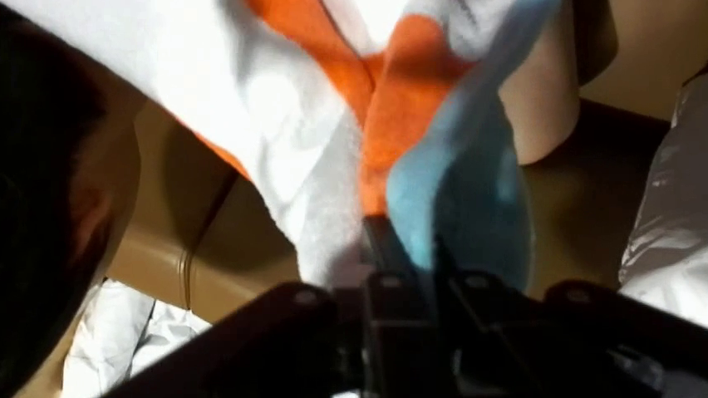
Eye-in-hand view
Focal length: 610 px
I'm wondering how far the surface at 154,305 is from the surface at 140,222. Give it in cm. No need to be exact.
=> about 47 cm
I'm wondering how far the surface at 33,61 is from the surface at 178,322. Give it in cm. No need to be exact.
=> about 99 cm
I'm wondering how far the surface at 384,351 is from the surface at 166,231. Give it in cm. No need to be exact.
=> about 75 cm
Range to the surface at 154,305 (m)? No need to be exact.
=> about 1.22 m
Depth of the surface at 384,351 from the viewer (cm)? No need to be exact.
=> about 10 cm
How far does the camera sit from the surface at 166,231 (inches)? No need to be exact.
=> about 32 in
